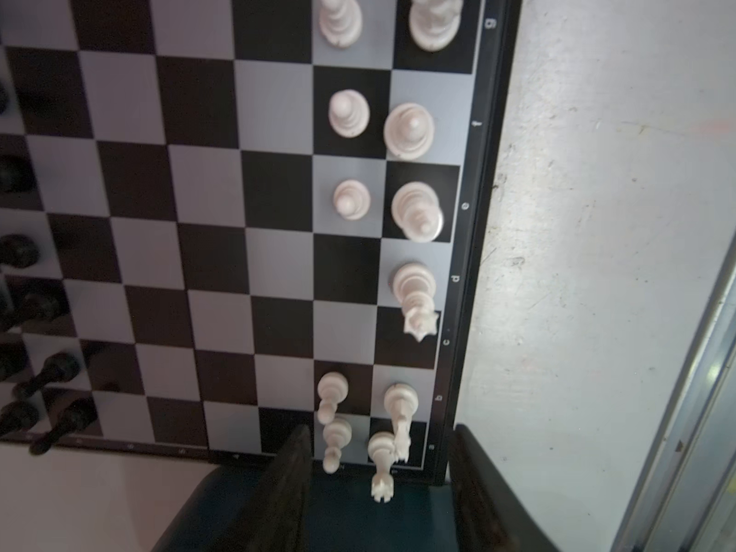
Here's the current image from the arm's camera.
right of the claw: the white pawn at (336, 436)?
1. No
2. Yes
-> 1
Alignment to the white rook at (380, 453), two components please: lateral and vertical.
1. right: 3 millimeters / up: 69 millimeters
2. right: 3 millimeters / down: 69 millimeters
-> 2
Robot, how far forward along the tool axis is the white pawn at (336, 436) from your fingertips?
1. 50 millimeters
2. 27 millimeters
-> 1
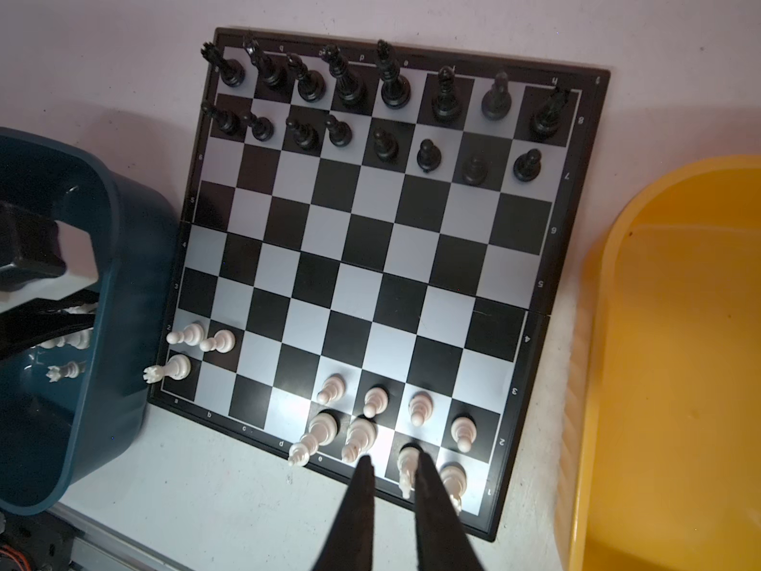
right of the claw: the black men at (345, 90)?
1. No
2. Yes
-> 1
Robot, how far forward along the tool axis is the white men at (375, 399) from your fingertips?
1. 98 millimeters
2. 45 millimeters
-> 1
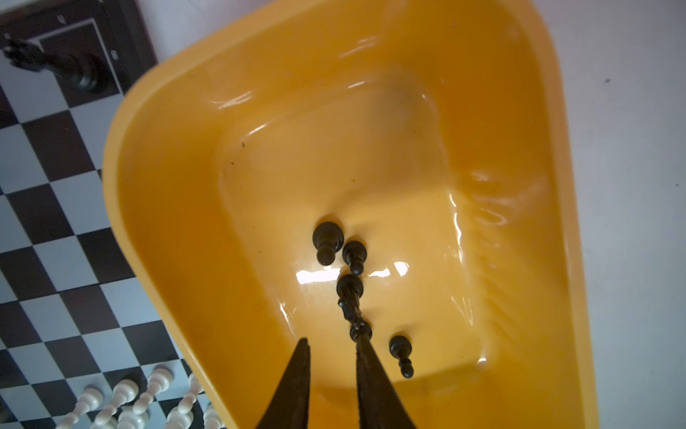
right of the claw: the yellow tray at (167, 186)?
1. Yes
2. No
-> 2
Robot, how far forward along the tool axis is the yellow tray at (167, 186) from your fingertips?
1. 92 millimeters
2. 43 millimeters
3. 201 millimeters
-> 2
